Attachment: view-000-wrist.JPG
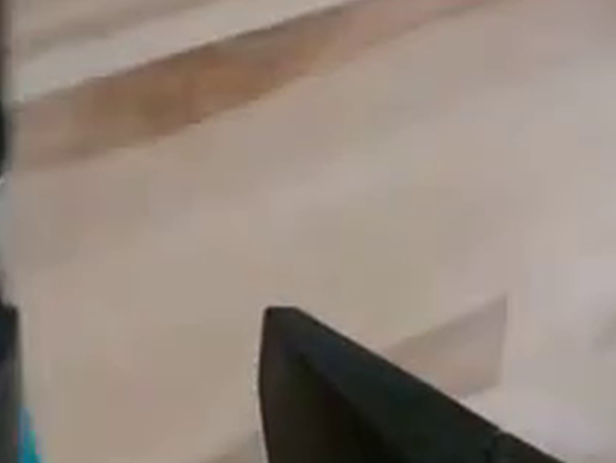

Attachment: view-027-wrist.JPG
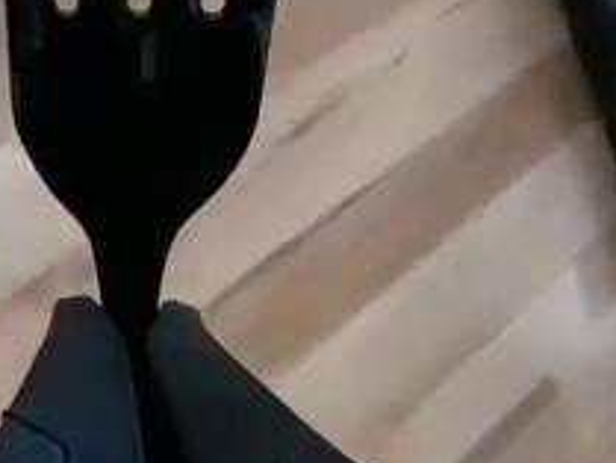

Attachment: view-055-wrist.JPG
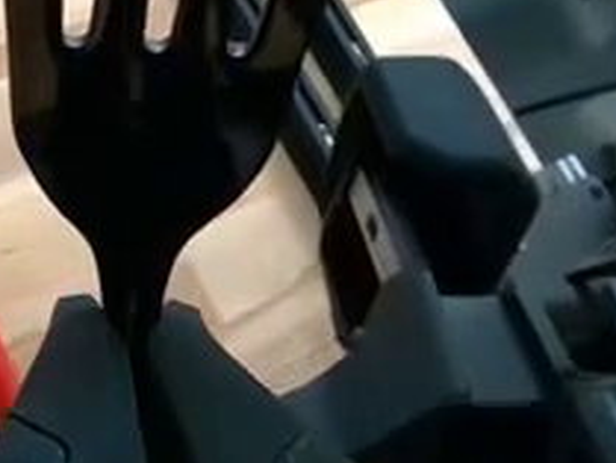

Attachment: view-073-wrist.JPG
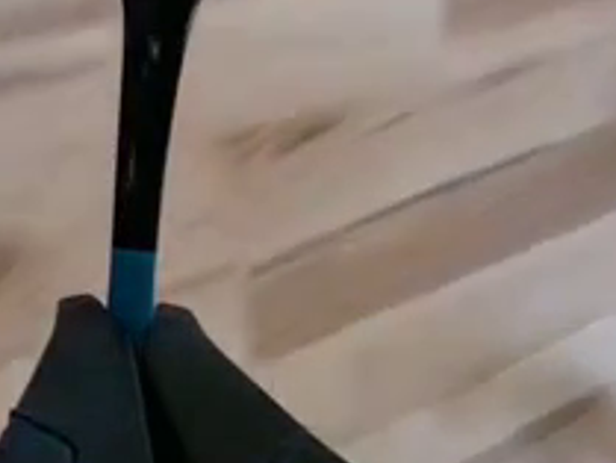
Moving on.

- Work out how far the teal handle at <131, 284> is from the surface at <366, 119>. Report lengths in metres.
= 0.263
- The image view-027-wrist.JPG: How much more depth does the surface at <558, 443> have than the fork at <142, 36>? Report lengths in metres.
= 0.385
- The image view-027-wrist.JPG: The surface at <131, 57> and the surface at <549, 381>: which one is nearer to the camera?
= surface at <131, 57>
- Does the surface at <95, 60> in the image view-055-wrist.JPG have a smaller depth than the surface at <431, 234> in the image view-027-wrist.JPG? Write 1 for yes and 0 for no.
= 1
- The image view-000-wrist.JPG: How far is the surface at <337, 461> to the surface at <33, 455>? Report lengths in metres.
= 0.136
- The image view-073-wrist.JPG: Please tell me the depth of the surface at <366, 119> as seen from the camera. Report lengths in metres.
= 0.357
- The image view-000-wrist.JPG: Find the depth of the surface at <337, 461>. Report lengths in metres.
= 0.087
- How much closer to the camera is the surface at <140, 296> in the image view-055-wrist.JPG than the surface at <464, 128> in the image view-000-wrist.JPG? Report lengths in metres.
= 0.142
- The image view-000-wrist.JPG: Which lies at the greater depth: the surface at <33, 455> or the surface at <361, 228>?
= surface at <361, 228>
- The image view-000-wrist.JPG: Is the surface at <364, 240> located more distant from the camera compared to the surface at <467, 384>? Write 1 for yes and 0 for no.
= 0
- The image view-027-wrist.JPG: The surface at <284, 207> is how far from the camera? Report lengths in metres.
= 0.382
